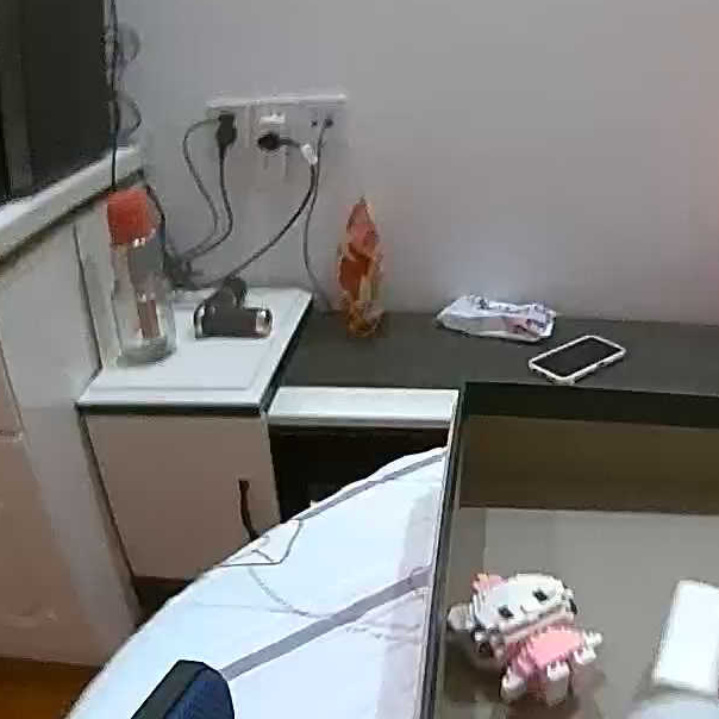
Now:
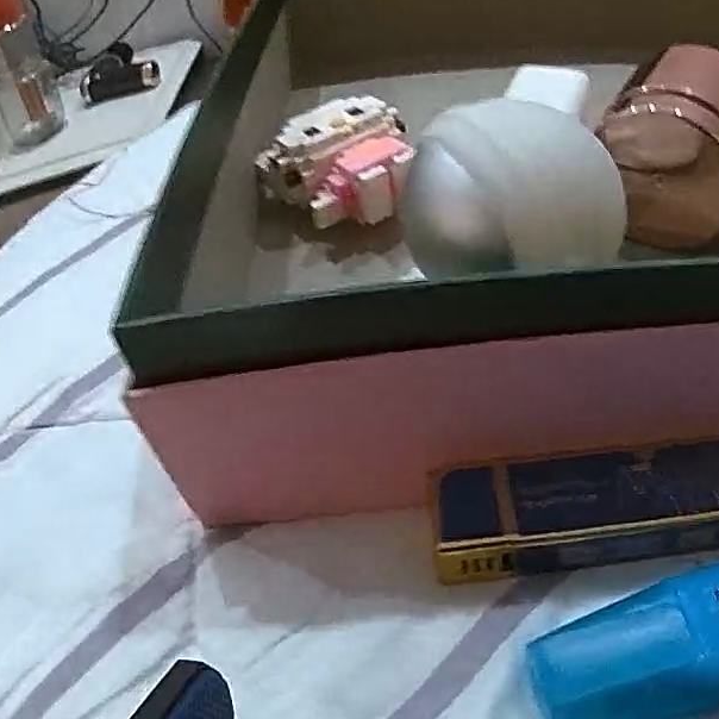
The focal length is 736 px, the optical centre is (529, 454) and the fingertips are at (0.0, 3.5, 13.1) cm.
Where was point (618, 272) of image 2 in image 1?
out of view
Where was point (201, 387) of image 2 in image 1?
out of view
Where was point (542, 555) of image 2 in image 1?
out of view
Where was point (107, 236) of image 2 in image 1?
[300, 636]
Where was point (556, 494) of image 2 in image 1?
out of view
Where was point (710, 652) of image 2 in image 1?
out of view
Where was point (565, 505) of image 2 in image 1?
out of view
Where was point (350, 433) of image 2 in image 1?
out of view
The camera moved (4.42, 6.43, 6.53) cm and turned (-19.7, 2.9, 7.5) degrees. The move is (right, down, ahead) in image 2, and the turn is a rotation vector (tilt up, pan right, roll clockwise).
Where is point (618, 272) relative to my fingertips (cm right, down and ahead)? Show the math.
In image 1: out of view, so can't triangulate
Depth by eye ~ 11.9 cm
Right of the camera = (x - centre x) * depth / focal length = (618 - 529) * 11.9 / 736 = 1.4 cm
Down from the camera = (y - centre y) * depth / focal length = (272 - 454) * 11.9 / 736 = -2.9 cm
Offset = (right, down, depth) - fingertips = (1.4, -2.9, 11.9) - (0.0, 3.5, 13.1) = (1.4, -6.4, -1.2) cm
Is that point where the fingertips would close? no
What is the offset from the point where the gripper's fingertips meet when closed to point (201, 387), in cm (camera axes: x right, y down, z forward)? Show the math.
In image 1: out of view, so can't triangulate
Depth by eye ~ 12.1 cm
Right of the camera ~ -5.8 cm
Down from the camera ~ -1.2 cm
Offset = (right, down, depth) - fingertips = (-5.8, -1.2, 12.1) - (0.0, 3.5, 13.1) = (-5.8, -4.7, -1.0) cm
Is that point where the fingertips would close? no
